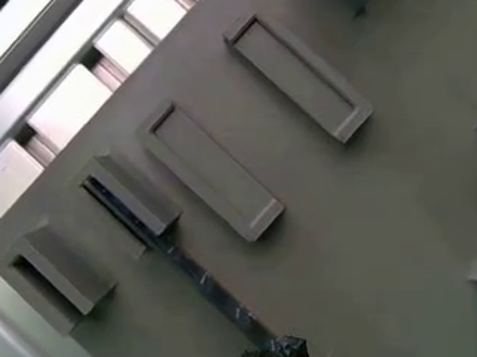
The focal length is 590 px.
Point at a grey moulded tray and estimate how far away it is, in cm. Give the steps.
Position in the image: (274, 52)
Endpoints: (238, 21), (361, 126)
Size in pixels = √((361 - 238)² + (126 - 21)²) = 162 px
Actual size ≈ 5.6 cm
Distance from the camera = focal length · actual size / size in pixels = 590 · 5.6 / 162 = 20.4 cm
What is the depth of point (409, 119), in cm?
21.7
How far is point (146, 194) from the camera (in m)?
0.211
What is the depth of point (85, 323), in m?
0.220
